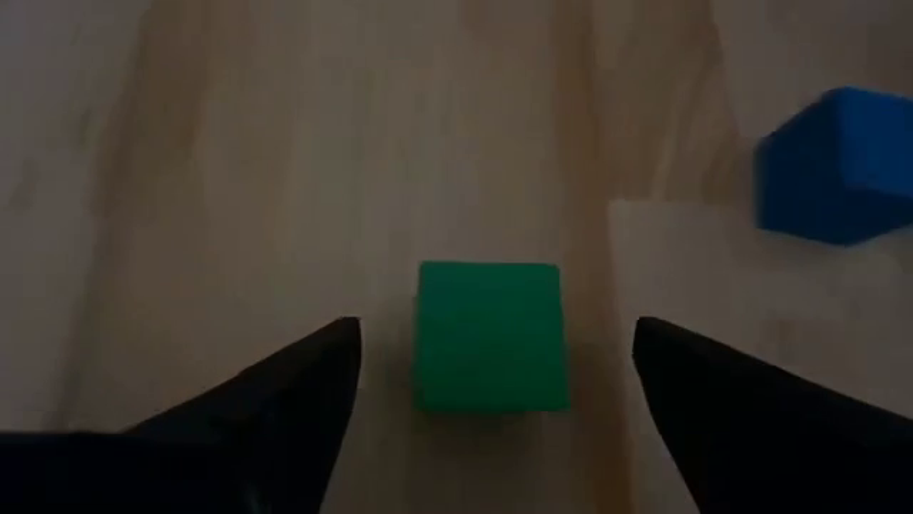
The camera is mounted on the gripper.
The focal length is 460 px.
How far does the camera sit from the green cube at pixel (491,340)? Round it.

0.09 m

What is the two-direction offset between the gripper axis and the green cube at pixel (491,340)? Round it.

0.00 m to the left, then 0.01 m up

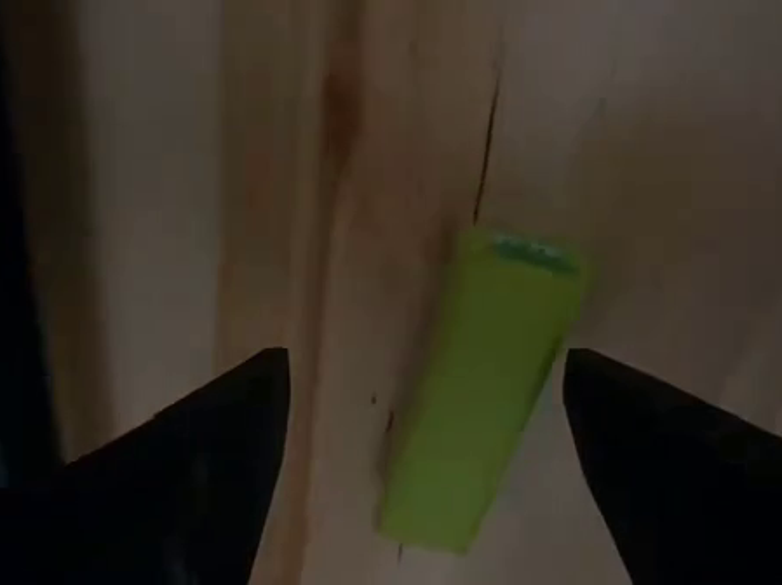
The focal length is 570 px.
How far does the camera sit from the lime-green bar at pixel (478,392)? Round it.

0.11 m

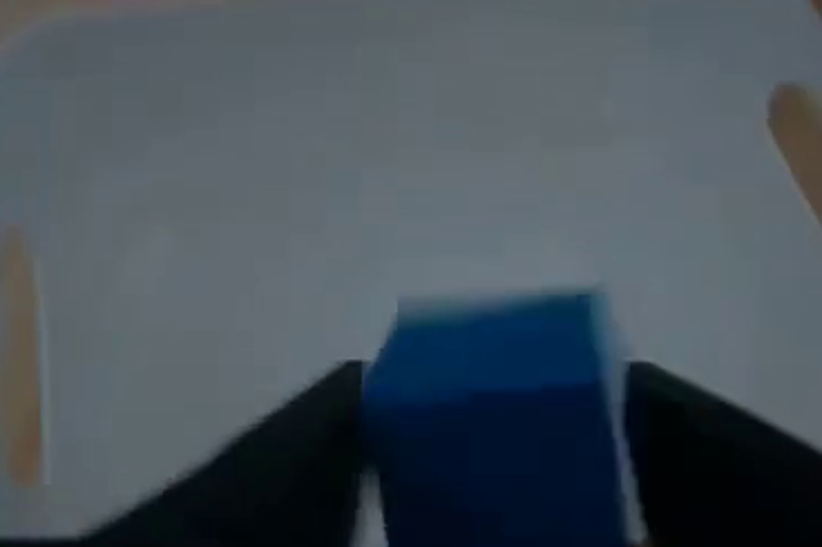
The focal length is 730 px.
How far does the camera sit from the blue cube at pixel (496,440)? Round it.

0.09 m

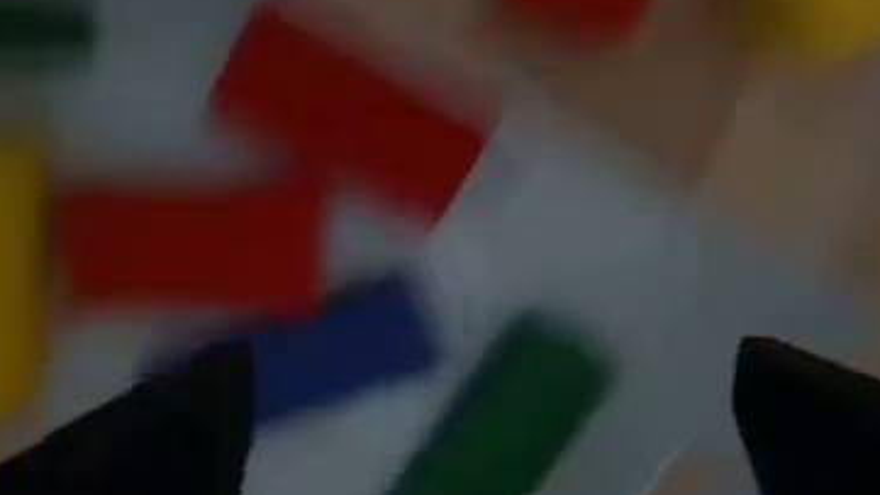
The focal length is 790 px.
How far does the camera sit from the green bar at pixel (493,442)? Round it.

0.21 m

